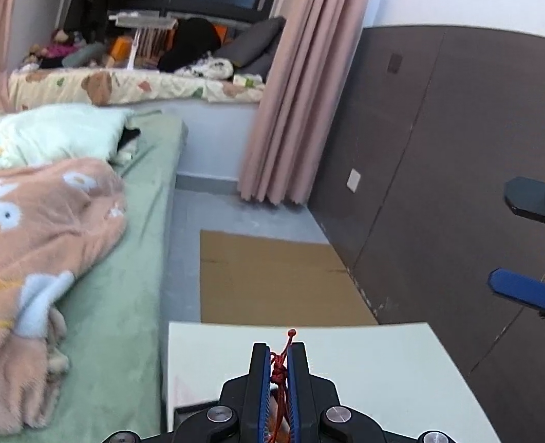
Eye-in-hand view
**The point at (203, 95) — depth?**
1.58 metres

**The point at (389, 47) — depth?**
1.29 metres

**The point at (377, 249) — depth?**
1.26 metres

